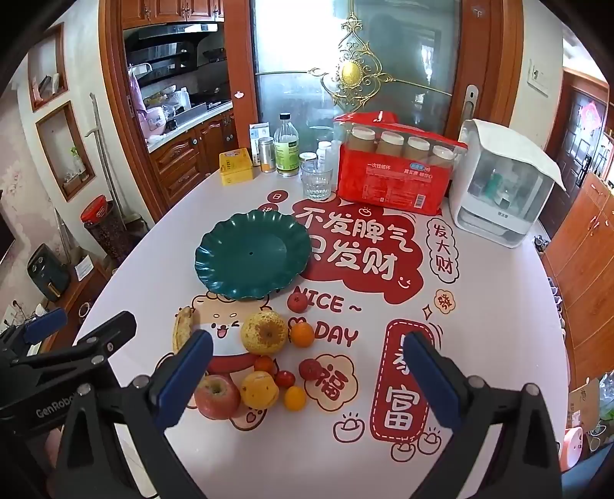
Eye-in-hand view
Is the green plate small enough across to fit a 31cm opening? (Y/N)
Y
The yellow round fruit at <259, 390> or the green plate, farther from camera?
the green plate
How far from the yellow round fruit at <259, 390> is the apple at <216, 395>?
5.8cm
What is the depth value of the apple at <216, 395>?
25.4cm
